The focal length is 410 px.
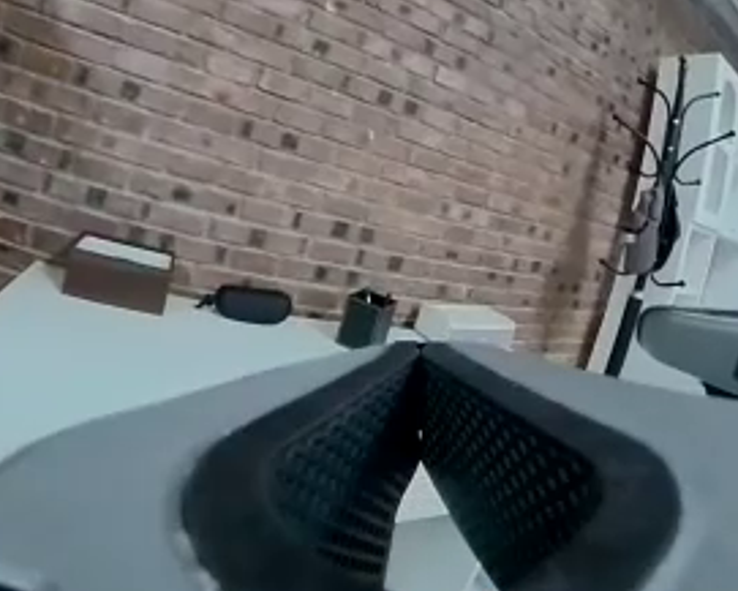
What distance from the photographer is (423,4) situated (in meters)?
0.875

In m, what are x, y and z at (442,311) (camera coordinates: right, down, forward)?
(0.195, 0.048, 1.127)

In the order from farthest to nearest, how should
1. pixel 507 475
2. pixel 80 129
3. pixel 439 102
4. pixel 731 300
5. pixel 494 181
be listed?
pixel 731 300, pixel 494 181, pixel 439 102, pixel 80 129, pixel 507 475

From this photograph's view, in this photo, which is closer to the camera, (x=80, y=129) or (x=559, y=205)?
(x=80, y=129)

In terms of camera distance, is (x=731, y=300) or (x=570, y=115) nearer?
(x=570, y=115)

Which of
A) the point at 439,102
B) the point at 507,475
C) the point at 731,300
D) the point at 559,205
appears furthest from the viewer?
the point at 731,300

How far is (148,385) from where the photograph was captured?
61.8 cm

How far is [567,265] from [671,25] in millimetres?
1269

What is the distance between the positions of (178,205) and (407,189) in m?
0.565

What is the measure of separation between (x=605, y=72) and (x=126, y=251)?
5.295 ft

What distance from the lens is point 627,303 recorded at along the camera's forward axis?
1184 millimetres

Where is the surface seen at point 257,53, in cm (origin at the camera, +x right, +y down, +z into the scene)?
(-26.4, -51.5, 78.9)

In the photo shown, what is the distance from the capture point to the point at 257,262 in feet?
3.221

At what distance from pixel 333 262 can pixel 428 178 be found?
1.122 ft

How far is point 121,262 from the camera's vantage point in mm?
752

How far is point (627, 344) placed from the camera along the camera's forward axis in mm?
1193

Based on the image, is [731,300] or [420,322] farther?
[731,300]

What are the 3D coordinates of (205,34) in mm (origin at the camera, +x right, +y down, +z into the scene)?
(-371, -528, 734)

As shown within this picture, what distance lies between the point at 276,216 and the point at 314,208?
9.4 centimetres

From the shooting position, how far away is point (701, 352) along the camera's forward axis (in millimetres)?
155

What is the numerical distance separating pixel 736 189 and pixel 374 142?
1.700m

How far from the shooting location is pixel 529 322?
145.0 cm

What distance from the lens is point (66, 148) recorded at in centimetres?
73.0
